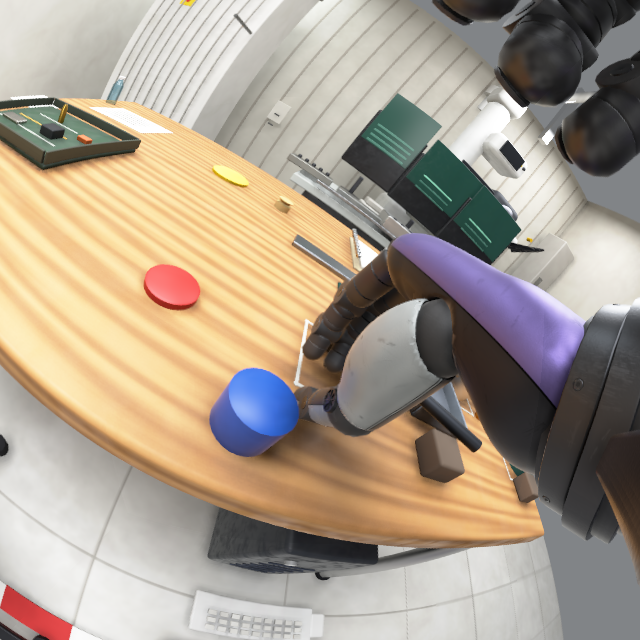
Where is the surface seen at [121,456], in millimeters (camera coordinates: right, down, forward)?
(-155, 107, 167)

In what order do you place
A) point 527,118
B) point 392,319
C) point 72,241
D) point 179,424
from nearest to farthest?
point 392,319 → point 179,424 → point 72,241 → point 527,118

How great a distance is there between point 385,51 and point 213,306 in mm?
3213

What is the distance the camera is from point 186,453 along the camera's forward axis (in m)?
0.178

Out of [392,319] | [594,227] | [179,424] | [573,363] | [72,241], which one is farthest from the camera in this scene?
[594,227]

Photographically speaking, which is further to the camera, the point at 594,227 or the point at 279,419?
the point at 594,227

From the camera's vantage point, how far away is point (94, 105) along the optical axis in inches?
20.50

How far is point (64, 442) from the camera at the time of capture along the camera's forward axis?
557mm

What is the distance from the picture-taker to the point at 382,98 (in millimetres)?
2210

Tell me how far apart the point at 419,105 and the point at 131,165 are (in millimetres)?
2949

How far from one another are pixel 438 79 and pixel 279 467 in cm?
338.8

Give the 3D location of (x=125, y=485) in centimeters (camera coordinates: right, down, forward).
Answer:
(-58.3, 49.6, 61.2)

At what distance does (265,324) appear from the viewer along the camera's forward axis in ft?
1.138

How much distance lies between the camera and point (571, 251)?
7.795 feet

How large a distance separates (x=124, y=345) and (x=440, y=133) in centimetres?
324.1

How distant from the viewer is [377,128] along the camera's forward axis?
5.518 feet

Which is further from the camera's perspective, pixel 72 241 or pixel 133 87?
pixel 133 87

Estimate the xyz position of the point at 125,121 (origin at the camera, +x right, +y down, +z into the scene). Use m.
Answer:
(-0.573, -0.585, 0.554)

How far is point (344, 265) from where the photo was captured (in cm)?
70.4

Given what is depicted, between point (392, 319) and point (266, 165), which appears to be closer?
point (392, 319)

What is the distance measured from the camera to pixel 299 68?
6.796 feet

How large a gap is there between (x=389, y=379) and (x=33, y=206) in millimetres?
428

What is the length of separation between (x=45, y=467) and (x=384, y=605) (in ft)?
4.282
